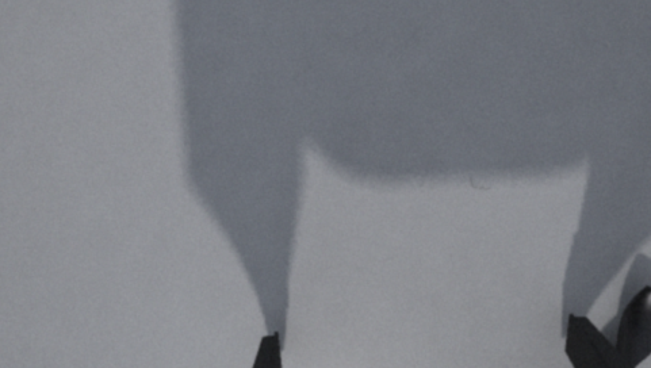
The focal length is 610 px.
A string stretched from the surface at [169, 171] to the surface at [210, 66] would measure 0.026 m.
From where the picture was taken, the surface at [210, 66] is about 0.143 m away.
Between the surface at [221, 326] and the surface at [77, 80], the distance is 0.068 m.
